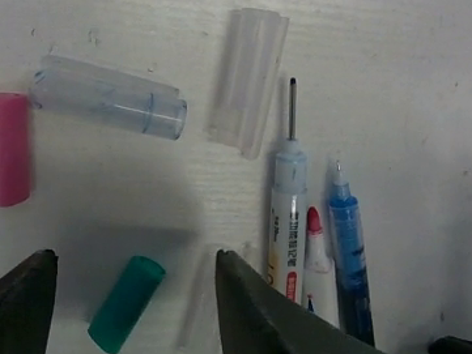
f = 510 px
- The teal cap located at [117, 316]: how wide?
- 1.2 centimeters.
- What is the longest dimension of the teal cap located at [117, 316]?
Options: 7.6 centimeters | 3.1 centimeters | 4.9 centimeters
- 3.1 centimeters
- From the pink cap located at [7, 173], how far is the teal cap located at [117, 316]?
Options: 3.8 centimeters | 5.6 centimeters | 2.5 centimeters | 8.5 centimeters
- 5.6 centimeters
